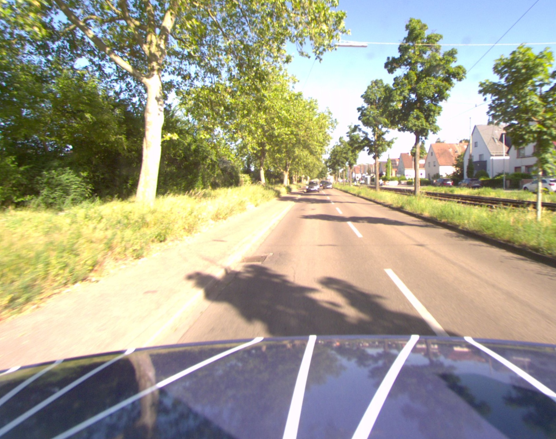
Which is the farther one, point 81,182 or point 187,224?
point 81,182

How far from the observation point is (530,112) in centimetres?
587

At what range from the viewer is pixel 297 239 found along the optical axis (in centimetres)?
880

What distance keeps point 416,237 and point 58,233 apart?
8.33 meters

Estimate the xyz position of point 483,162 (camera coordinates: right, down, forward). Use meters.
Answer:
(36.45, -9.89, 48.67)

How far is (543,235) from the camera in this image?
5.87 metres

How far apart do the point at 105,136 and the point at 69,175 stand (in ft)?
8.96

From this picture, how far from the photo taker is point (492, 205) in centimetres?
1672

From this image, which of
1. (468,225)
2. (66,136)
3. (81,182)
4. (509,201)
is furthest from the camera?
(509,201)

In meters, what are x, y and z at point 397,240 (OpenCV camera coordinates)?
(3.34, 0.57, 8.13)

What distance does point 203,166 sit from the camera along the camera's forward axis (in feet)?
92.3

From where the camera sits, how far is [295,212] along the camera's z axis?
16.0 metres

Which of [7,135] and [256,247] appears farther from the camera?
[7,135]

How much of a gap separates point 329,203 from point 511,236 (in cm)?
1631

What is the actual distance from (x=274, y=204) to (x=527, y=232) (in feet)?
52.0

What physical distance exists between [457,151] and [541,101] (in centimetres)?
7839

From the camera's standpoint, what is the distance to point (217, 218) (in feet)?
36.1

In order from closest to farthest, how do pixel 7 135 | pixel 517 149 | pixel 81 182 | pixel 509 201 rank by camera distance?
pixel 517 149 → pixel 7 135 → pixel 81 182 → pixel 509 201

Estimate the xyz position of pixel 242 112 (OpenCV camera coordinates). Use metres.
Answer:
(-1.19, -3.78, 10.51)

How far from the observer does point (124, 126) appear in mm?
13977

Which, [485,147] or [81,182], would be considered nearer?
[81,182]

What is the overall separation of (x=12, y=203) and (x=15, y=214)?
98 cm

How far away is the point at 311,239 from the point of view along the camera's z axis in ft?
29.5
